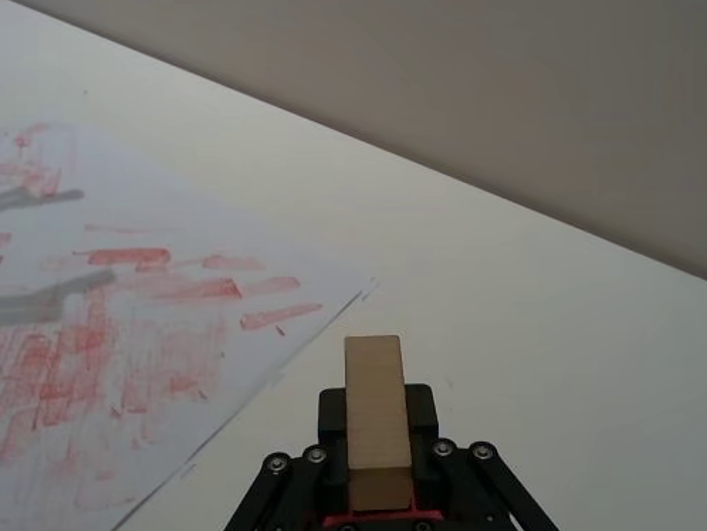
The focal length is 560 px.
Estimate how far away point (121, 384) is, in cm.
23.5
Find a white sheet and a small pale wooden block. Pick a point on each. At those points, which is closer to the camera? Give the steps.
White sheet: at (66, 331), depth: about 25.4 cm
Small pale wooden block: at (376, 416), depth: about 15.2 cm
Compare the depths: 15.2 < 25.4
Closer: small pale wooden block
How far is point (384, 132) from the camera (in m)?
0.412
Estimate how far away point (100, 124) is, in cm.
39.5
